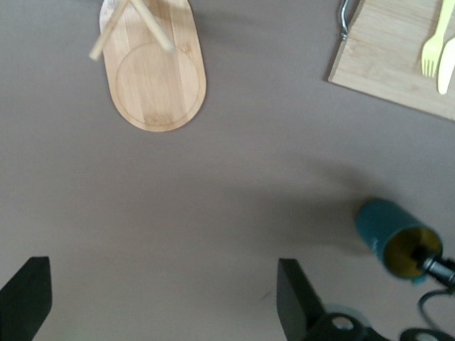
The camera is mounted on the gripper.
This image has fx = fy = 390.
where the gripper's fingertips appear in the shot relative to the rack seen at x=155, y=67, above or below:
below
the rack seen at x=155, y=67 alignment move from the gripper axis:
3.6 centimetres left, 12.4 centimetres up
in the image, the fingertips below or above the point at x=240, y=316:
above
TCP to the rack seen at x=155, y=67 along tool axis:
39.4 centimetres
